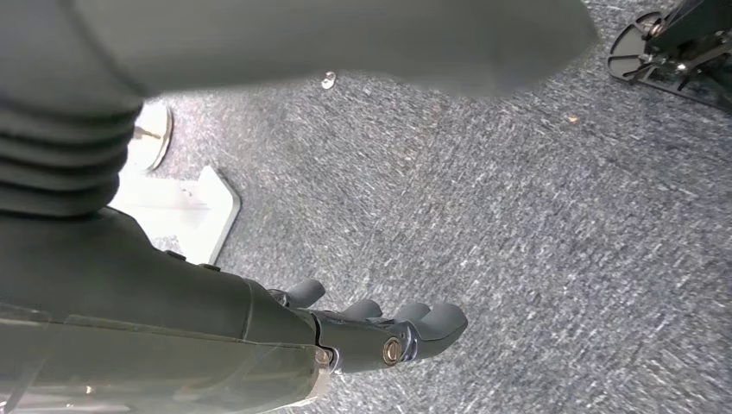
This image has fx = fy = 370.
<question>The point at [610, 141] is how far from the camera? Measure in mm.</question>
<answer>about 596 millimeters</answer>
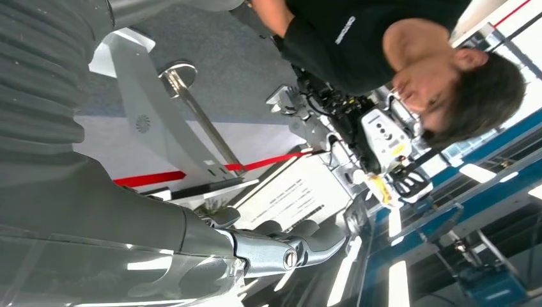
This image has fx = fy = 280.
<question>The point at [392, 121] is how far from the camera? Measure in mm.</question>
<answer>about 1741 millimeters</answer>
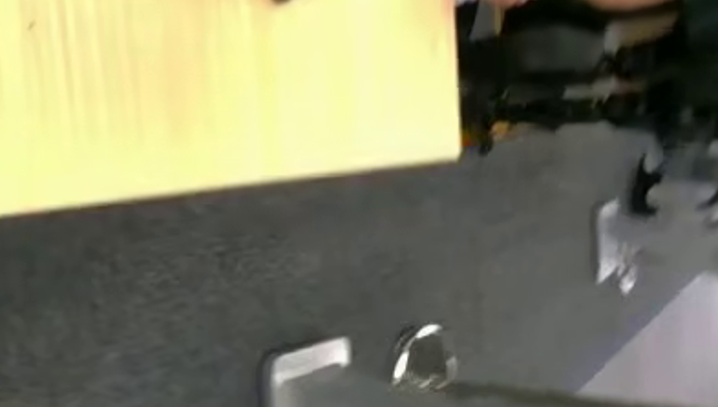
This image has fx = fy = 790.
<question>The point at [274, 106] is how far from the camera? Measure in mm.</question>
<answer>about 491 millimeters</answer>
